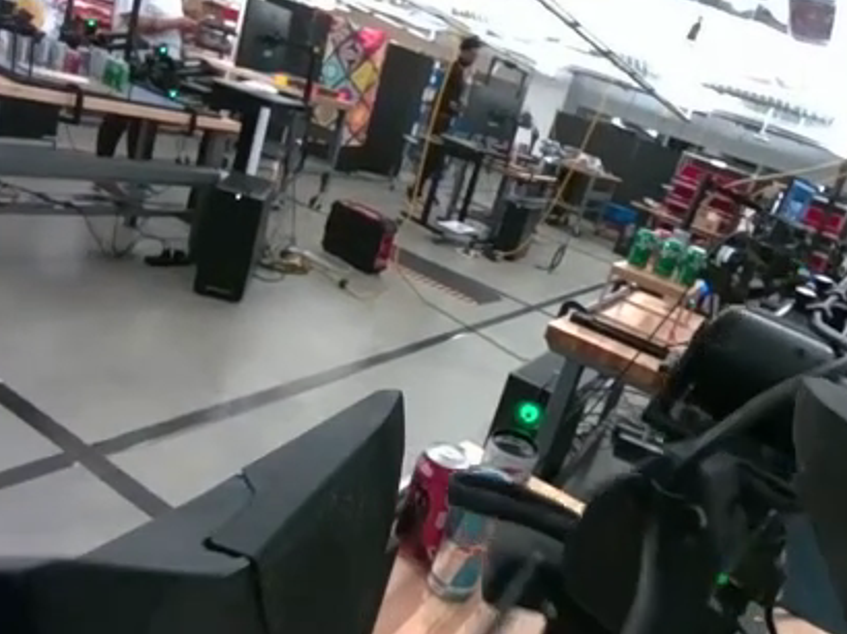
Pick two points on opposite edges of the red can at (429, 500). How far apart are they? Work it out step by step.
Actual span: about 12.9 cm
Opposite edges: (412, 551), (449, 444)
Span in pixels = sqrt((449 - 412)^2 + (551 - 444)^2) = 113 px
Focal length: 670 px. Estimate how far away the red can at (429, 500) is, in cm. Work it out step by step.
Depth = focal length * actual span / span in pixels = 670 * 12.9 / 113 = 76.5 cm
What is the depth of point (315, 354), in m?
3.437
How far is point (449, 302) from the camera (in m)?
5.014
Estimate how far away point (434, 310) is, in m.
4.699
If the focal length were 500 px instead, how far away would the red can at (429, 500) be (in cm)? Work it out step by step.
Depth = focal length * actual span / span in pixels = 500 * 12.9 / 113 = 57.1 cm
